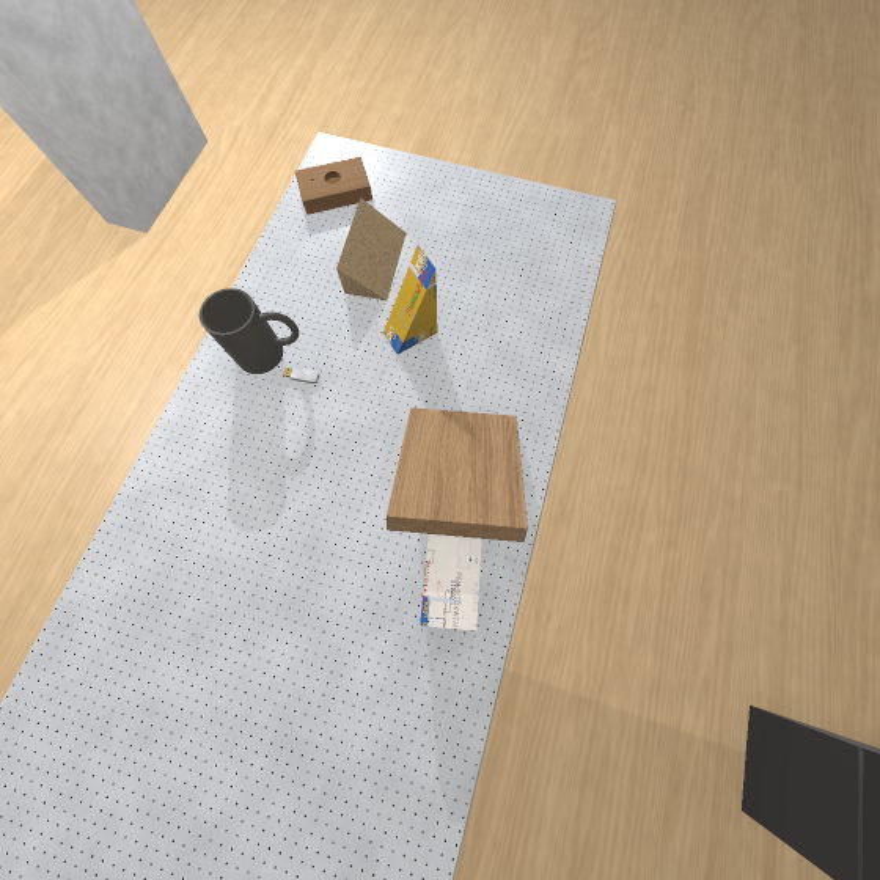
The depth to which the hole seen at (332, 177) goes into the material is 1.1 centimetres.
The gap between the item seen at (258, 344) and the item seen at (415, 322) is 11.5 centimetres.
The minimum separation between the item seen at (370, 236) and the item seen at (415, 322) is 4.5 centimetres.
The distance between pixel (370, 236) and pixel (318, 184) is 14.0 centimetres.
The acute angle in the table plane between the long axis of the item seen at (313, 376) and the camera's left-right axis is 12 degrees.
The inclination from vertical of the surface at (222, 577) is 90 degrees.
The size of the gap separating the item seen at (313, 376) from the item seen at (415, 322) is 10.6 centimetres.
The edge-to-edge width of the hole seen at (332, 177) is 2.6 centimetres.
